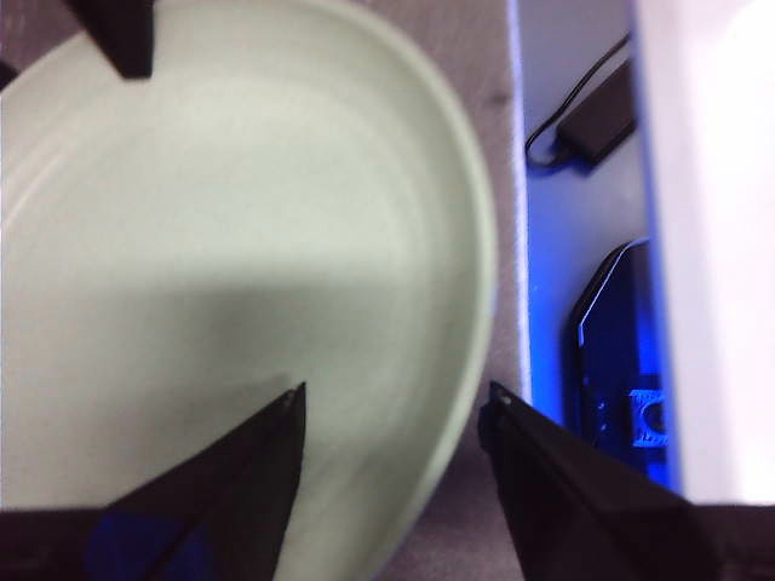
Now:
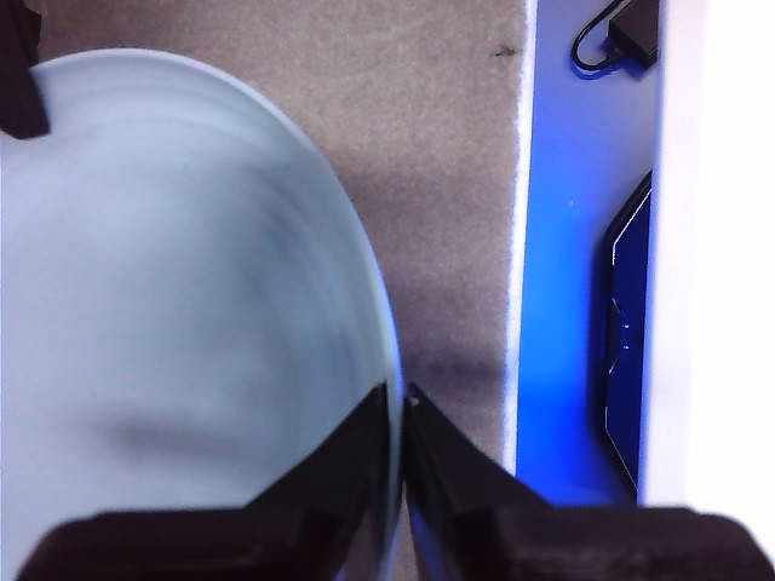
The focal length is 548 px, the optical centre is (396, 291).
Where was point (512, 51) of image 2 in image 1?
[505, 98]
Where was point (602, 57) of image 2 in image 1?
[552, 157]
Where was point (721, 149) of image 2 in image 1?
[717, 177]
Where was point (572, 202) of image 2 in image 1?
[535, 289]
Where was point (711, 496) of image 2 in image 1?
hidden
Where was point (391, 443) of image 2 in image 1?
on the gripper
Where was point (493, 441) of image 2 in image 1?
hidden
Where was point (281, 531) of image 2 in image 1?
on the gripper
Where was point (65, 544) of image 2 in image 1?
on the gripper
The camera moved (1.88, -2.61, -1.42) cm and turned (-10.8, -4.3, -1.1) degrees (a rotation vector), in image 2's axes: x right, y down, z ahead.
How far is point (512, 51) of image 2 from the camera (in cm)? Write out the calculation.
In image 1: (505, 98)
Lens distortion: small
Without the rotation = (505, 98) rotated by (10.8, 4.3, 1.1) degrees = (566, -30)
Shift in y = -30 - 51 = -81 px
Pixels from centre = -30 - 291 = -321 px
Depth = (focal length · move down - pixels from centre · move ahead) / shift = (548 · (-2.61) - (-321) · (-1.42)) / (-81) = (-1430.28 - 455.82) / (-81) = -1886.1 / (-81) = 23.3 cm
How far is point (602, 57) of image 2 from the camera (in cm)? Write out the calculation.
In image 1: (552, 157)
Lens distortion: small
Without the rotation = (552, 157) rotated by (10.8, 4.3, 1.1) degrees = (614, 39)
Shift in y = 39 - 57 = -18 px
Pixels from centre = 39 - 291 = -252 px
Depth = (focal length · move down - pixels from centre · move ahead) / shift = (548 · (-2.61) - (-252) · (-1.42)) / (-18) = (-1430.28 - 357.84) / (-18) = -1788.12 / (-18) = 99.3 cm
